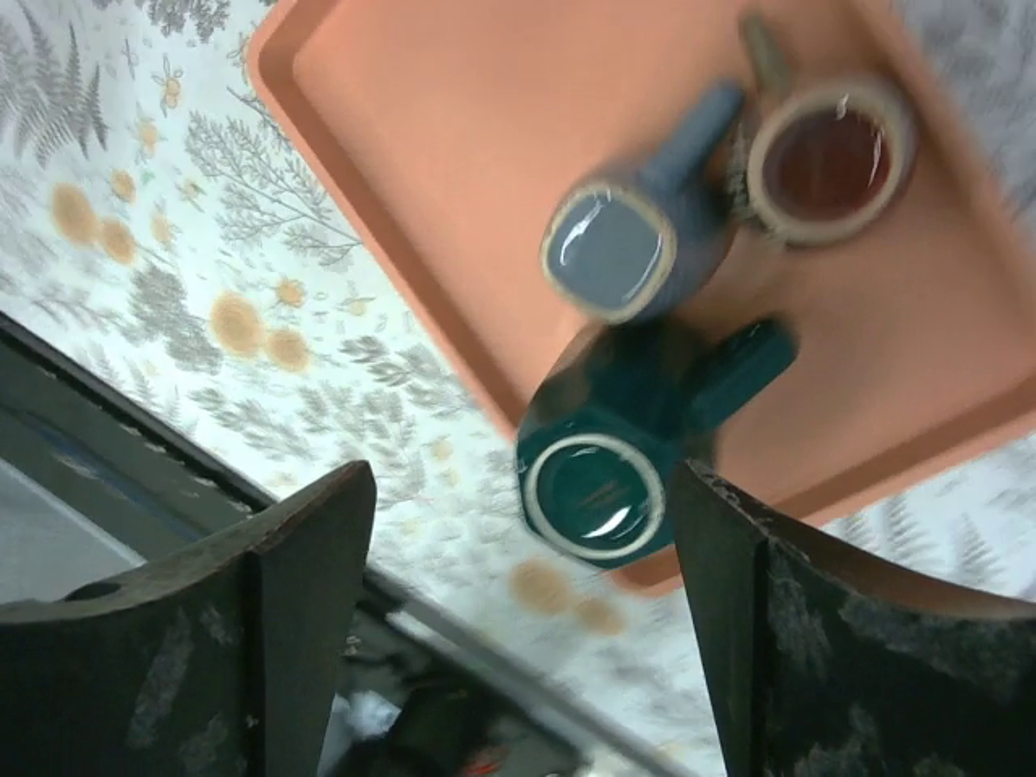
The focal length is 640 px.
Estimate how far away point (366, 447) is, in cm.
41.1
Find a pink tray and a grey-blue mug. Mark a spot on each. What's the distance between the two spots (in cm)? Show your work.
Pink tray: at (447, 120), depth: about 30.7 cm
Grey-blue mug: at (638, 235), depth: about 20.6 cm
Gap across the image: about 11.0 cm
Depth gap = 30.7 - 20.6 = 10.1 cm
Straight-line distance = sqrt(gap across the image^2 + depth gap^2) = sqrt(11.0^2 + 10.1^2) = 14.9 cm
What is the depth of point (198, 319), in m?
0.425
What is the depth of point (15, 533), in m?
0.591
